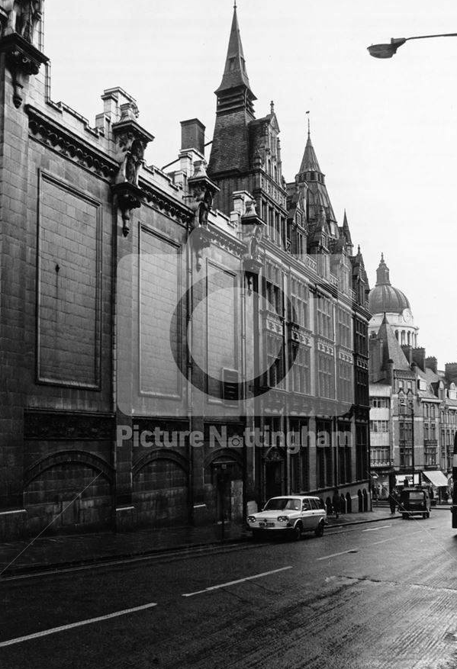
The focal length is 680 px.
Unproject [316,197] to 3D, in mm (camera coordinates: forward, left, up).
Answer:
(57708, -7416, 11539)

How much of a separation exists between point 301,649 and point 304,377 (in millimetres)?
36562

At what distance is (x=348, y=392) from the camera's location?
186 ft

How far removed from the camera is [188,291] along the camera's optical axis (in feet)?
99.5

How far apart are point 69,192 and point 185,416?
1102 cm

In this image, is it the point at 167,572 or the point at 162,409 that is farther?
the point at 162,409

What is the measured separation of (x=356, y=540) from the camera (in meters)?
25.1

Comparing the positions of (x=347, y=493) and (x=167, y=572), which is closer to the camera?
(x=167, y=572)

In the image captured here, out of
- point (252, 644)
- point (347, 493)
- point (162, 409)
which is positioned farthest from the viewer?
point (347, 493)

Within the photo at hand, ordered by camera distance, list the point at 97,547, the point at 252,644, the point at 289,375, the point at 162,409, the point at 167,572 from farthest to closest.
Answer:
the point at 289,375 > the point at 162,409 > the point at 97,547 > the point at 167,572 > the point at 252,644

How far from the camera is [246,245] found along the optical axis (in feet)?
120

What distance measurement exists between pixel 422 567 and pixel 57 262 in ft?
47.0

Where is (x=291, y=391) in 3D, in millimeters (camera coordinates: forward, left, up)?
(42286, -3882, -3547)

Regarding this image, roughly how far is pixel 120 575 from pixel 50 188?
13.0 m

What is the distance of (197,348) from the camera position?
30854mm

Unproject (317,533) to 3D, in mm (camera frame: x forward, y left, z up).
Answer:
(26228, -3412, -7672)

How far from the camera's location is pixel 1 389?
19.1 meters

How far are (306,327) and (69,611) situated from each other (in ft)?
120

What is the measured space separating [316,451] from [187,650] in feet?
130

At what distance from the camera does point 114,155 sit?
25.6 meters

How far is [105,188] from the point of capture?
82.6 ft

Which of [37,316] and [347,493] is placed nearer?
[37,316]

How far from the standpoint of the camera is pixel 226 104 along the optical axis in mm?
43829
